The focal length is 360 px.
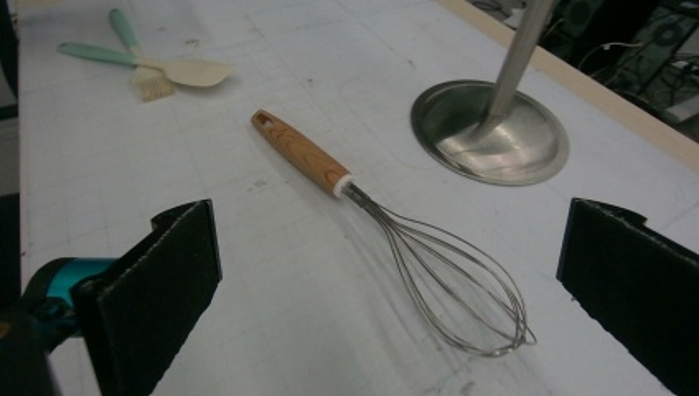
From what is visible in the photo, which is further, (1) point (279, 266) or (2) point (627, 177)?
(2) point (627, 177)

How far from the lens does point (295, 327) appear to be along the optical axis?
0.706 feet

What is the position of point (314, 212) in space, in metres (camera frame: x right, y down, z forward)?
(-0.027, 0.011, 0.270)

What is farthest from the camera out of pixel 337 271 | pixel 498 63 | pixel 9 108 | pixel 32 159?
pixel 9 108

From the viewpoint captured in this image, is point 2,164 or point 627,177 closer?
point 627,177

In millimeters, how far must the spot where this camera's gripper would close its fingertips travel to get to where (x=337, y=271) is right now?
135

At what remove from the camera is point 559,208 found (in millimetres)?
281

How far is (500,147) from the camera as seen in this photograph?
0.315m

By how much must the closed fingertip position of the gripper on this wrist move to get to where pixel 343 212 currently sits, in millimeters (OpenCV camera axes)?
(-14, 5, 158)

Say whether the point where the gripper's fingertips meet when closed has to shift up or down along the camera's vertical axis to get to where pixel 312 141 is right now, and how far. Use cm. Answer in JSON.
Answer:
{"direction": "up", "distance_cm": 5.2}

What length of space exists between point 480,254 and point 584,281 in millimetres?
174

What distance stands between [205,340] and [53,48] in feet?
1.290

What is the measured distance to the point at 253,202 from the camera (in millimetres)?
273

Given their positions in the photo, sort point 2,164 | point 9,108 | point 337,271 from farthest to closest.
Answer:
point 9,108
point 2,164
point 337,271

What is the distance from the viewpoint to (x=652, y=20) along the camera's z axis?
1294 mm

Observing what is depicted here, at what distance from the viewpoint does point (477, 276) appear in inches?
9.51

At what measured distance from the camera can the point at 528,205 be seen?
282 mm

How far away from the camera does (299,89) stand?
1.193 ft

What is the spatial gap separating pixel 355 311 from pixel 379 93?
0.228 meters

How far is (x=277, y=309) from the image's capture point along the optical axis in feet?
0.728

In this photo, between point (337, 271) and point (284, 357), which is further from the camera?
point (337, 271)

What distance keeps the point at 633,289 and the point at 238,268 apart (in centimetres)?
21.5

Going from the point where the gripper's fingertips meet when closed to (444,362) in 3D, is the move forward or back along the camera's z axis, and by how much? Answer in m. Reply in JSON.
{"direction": "forward", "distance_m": 0.094}

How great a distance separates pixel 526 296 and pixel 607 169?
0.161 m

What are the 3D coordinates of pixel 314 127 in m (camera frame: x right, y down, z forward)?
(-0.033, -0.063, 0.329)

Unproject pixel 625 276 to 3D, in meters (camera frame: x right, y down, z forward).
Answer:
(0.056, 0.016, 0.073)

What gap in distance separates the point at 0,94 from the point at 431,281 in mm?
1716
